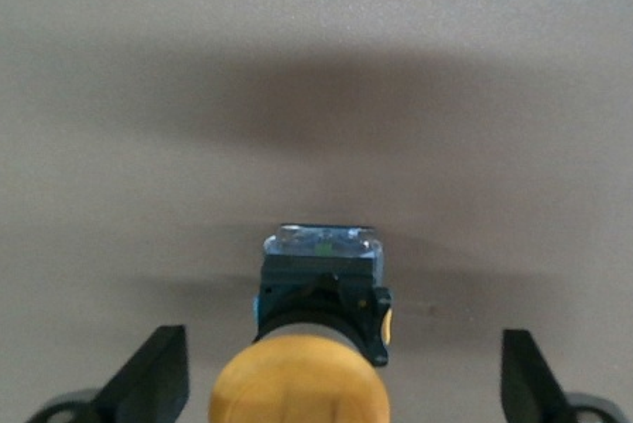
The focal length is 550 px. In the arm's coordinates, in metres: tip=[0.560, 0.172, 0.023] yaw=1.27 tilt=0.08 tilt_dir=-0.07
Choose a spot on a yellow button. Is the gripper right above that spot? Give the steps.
Yellow button: pixel (301, 413)
Spot straight below the gripper: (350, 344)
Offset right in the picture ≈ -0.008 m
Offset up in the picture ≈ 0.015 m, after correcting for the viewing angle (in raw pixels, the point is below the landing spot)
Picture right, in the arm's axes = (cos(yaw), sin(yaw)) = (cos(1.27), sin(1.27)) = (0.296, 0.955)
Picture up, in the arm's axes = (-sin(yaw), cos(yaw)) = (-0.955, 0.296)
Move = offset right × picture right + offset up × picture up = -0.008 × (0.296, 0.955) + 0.015 × (-0.955, 0.296) = (-0.017, -0.003) m
Goal = tip + move = (0.560, 0.172) + (-0.017, -0.003) = (0.543, 0.169) m
Distance to move = √((-0.017)² + (-0.003)²) = 0.017 m
Lined up (within 0.02 m)? 0.017 < 0.02, so yes
